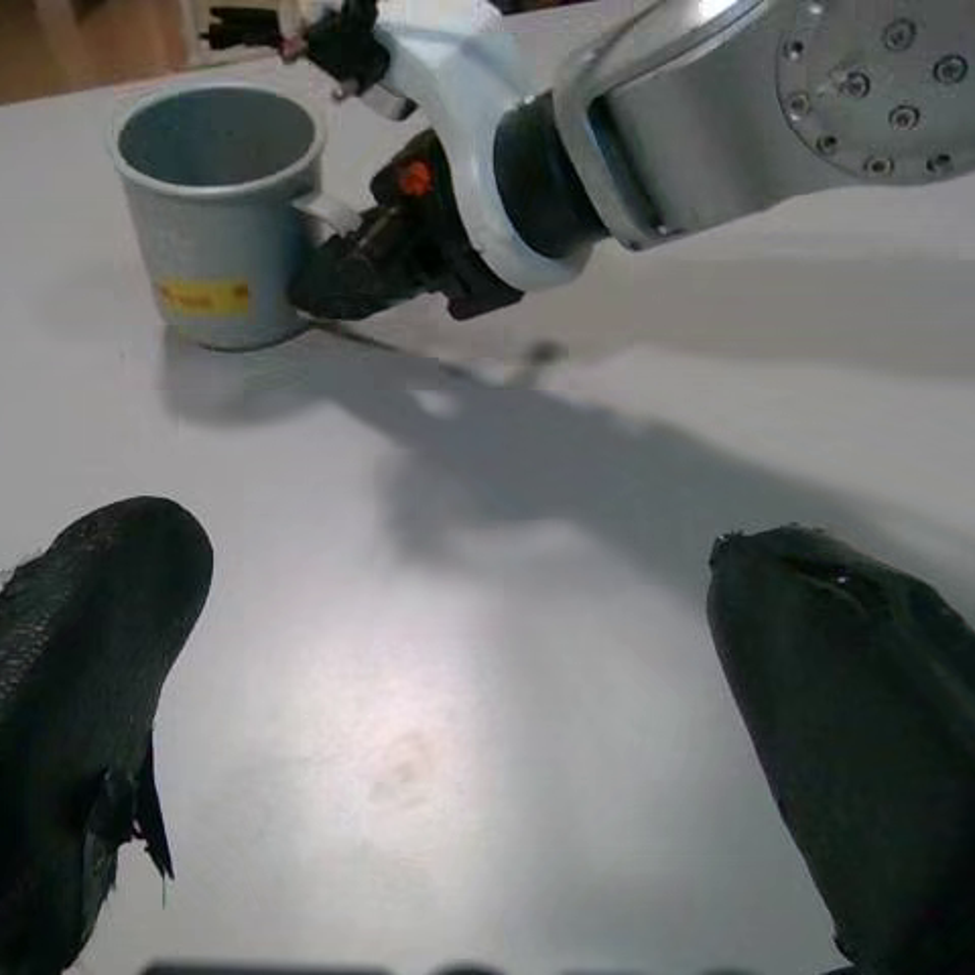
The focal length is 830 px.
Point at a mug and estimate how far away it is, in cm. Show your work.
Pixel: (218, 161)
Opposite edges: (200, 86), (284, 338)
Size in the image = sqrt((284 - 200)^2 + (338 - 86)^2) = 266 px
True size ≈ 10.8 cm
Distance from the camera = focal length * true size / size in the image = 830 * 10.8 / 266 = 33.7 cm
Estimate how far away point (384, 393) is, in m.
0.329
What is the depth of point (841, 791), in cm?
7.3
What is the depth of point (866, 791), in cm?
7.0
